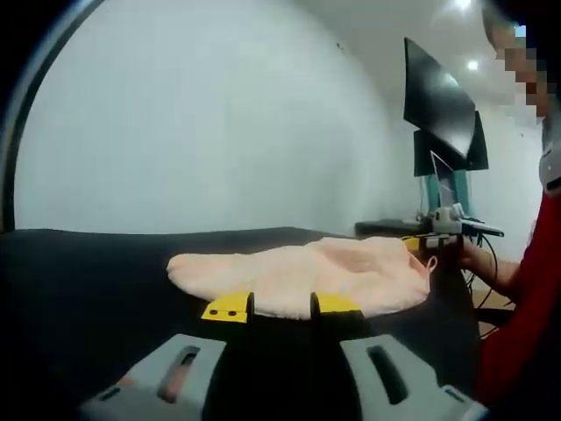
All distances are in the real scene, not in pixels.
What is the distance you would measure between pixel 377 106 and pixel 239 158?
1.66 metres

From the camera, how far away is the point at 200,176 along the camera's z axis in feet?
1.82

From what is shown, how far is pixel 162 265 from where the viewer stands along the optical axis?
241mm

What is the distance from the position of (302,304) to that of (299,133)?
815mm

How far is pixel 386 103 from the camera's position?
67.78 inches

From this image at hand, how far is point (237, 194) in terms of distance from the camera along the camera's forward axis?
655 millimetres

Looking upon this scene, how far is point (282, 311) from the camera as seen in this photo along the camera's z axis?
16.1 cm

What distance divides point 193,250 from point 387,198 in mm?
1878

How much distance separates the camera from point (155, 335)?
9.5 centimetres

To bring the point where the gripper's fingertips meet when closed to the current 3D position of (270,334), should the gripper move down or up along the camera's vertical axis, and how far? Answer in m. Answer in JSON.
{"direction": "down", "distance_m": 0.053}

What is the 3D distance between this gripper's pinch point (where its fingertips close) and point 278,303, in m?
0.06

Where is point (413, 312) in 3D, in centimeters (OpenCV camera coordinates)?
(14.2, 11.3, 14.6)

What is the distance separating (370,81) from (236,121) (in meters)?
1.69

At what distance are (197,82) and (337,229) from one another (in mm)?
1058

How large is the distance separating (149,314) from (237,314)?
11.7cm

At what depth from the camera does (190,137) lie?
51.3 cm

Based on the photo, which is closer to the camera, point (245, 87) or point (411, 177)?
point (245, 87)

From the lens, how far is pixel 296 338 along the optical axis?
0.411ft

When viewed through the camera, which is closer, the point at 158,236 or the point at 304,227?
the point at 158,236

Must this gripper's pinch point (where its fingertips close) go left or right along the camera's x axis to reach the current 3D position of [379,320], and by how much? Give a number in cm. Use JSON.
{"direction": "right", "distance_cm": 9.7}

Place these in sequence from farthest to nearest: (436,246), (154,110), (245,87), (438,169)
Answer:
(245,87), (438,169), (154,110), (436,246)

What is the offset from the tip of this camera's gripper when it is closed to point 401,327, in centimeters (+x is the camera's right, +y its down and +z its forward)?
(11.4, 6.1, 0.1)

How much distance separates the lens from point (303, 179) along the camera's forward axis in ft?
2.88

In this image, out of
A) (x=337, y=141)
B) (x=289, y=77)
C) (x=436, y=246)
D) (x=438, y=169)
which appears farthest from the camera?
(x=337, y=141)

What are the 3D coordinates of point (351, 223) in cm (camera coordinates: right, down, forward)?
(46.4, 8.8, 123.7)

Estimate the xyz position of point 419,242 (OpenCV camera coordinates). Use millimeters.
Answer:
(305, 73, 339)
